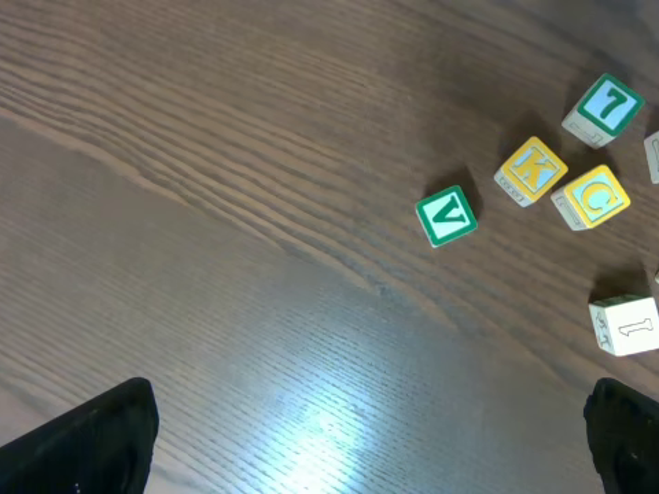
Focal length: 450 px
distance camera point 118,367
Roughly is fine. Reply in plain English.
Approximately 0.35 m.

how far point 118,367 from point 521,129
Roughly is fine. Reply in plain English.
Roughly 0.34 m in a straight line.

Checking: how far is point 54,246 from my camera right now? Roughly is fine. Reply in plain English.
Point 54,246 sits about 0.37 m away.

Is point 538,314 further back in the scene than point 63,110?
Nope

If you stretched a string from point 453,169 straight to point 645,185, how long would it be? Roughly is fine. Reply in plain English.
That's roughly 0.13 m.

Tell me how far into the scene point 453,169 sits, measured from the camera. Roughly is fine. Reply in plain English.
0.30 m.

